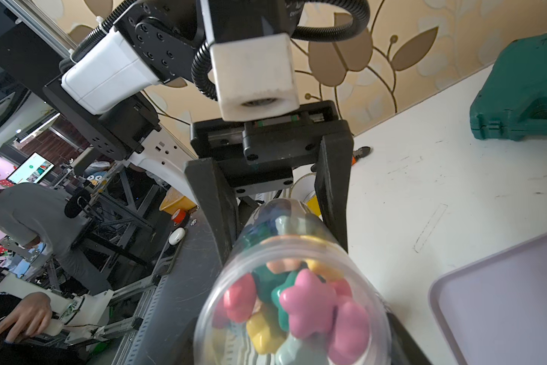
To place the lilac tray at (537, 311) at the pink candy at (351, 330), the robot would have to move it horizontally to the left in the image.
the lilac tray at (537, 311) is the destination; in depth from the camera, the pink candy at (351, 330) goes farther
